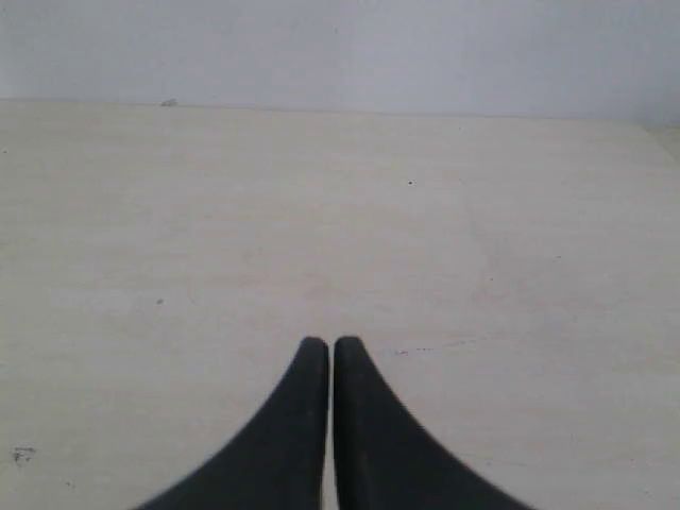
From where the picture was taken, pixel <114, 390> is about 29.8 cm away.
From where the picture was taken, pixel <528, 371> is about 31.9 cm away.
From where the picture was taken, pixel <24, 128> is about 57.8 cm away.
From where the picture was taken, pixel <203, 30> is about 56.5 cm away.
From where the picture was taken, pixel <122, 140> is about 56.0 cm away.
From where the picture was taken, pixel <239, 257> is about 40.1 cm away.
